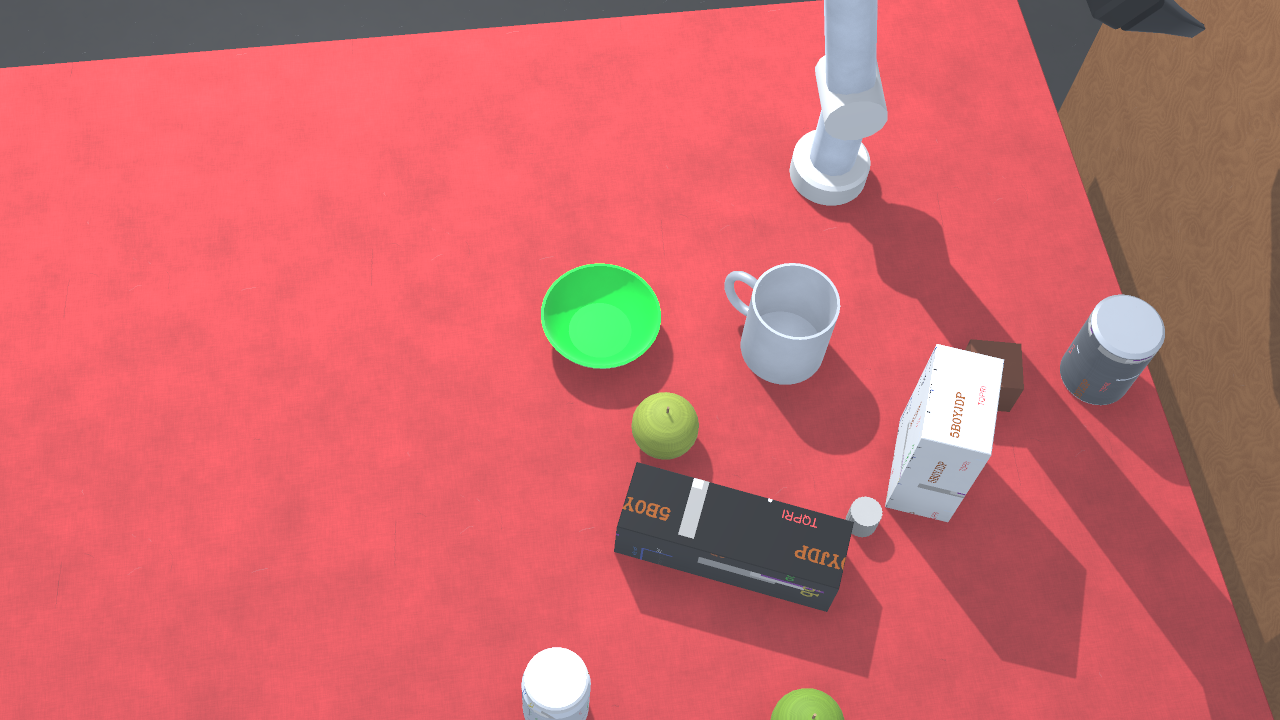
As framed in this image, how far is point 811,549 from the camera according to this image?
54.20 inches

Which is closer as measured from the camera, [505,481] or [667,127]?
[505,481]

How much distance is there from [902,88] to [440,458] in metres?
0.705

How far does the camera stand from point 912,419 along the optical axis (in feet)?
4.668

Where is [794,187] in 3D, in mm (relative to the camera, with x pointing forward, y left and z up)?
(1652, -173, 194)

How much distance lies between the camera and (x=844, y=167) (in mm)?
1609

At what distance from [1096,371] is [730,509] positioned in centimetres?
40.9

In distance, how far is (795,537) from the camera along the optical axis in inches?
54.39

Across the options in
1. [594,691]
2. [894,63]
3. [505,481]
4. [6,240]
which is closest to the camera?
[594,691]

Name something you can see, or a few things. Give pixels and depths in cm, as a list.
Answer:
- cap (864, 516): 143.6 cm
- can (1112, 349): 145.0 cm

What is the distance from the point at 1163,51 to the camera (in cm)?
178.0

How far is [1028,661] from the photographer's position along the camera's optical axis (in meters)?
1.407

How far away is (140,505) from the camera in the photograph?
4.694 ft

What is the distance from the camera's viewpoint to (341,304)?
154.8 centimetres

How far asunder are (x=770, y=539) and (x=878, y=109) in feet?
1.500

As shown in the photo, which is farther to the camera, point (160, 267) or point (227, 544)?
point (160, 267)

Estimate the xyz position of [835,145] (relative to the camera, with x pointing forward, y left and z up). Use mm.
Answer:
(1573, -209, 229)

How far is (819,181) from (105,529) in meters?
0.821
